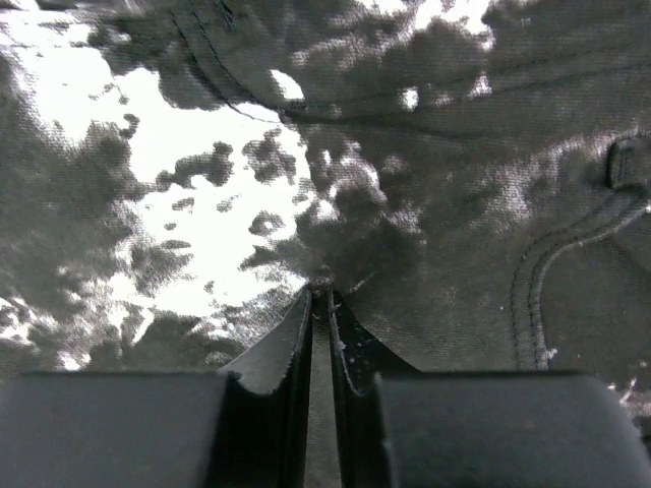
The range from the camera to the trousers at 458,203 is 12.7 centimeters.
The camera is separated from the point at 485,272 by 13.6 centimeters.
In this image, the depth of the point at 352,99 is roughly 11.9 centimeters.
